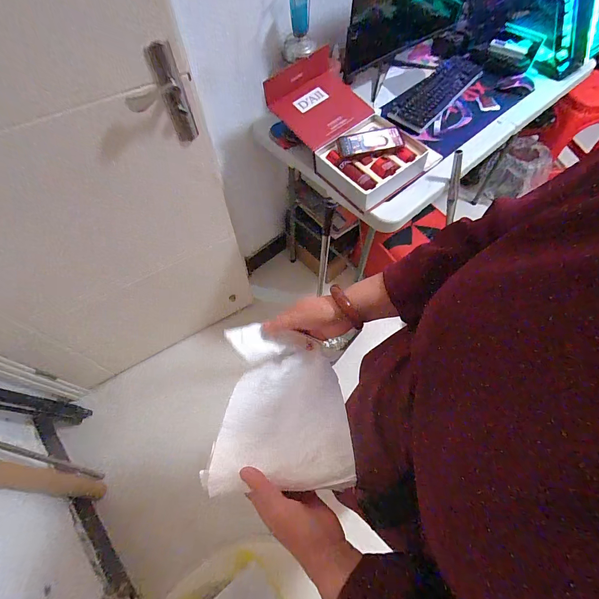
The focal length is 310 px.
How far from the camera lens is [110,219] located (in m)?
1.033

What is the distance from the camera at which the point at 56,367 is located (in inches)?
46.29

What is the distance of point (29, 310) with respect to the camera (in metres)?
1.068

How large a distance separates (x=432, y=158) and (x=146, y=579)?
1569mm

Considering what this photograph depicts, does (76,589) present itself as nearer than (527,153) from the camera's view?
Yes

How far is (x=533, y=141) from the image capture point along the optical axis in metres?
1.660

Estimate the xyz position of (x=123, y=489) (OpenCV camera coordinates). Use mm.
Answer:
(-660, 710, 1174)

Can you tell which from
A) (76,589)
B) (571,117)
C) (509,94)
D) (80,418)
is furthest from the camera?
(571,117)

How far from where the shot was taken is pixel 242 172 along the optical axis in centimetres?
116.3

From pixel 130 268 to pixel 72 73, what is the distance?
2.117ft

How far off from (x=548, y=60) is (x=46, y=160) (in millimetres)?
1640

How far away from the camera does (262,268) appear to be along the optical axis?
5.081 ft

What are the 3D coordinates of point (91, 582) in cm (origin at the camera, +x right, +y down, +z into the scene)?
(-60.3, 82.3, 91.2)

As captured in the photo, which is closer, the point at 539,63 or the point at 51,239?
the point at 51,239

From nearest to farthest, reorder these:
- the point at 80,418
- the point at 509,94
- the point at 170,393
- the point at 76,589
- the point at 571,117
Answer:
the point at 76,589 < the point at 509,94 < the point at 80,418 < the point at 170,393 < the point at 571,117

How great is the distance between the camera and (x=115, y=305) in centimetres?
125.3

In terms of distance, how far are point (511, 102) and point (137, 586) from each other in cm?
196.1

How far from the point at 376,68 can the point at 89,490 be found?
1772mm

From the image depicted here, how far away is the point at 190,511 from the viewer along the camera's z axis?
3.990ft

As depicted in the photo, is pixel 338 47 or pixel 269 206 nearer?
pixel 338 47

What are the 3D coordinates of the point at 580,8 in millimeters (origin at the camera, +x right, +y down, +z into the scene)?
(912, -946, 1025)

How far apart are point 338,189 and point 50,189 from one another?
82.7 cm

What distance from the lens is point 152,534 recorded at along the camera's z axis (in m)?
1.110
